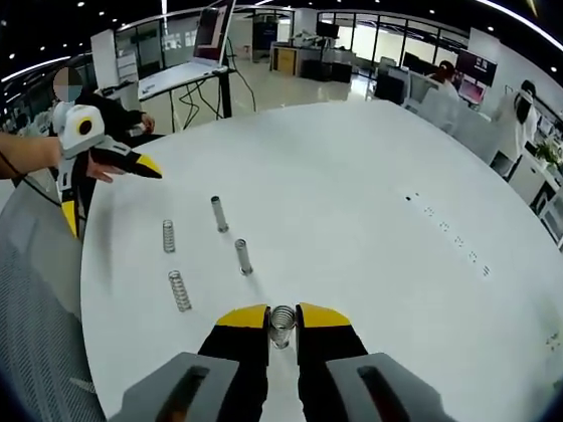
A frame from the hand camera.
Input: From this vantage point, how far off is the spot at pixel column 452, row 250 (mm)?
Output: 275 millimetres.
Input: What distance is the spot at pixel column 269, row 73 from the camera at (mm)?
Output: 4158 millimetres.
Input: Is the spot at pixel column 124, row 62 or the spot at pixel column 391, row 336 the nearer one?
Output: The spot at pixel column 391, row 336.
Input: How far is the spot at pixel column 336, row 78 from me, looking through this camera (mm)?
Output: 4166 millimetres.
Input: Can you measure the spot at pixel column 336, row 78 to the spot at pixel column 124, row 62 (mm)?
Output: 5174 millimetres.
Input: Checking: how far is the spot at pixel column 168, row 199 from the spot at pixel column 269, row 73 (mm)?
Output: 4939 millimetres.
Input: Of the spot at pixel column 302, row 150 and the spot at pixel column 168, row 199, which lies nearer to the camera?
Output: The spot at pixel column 168, row 199.
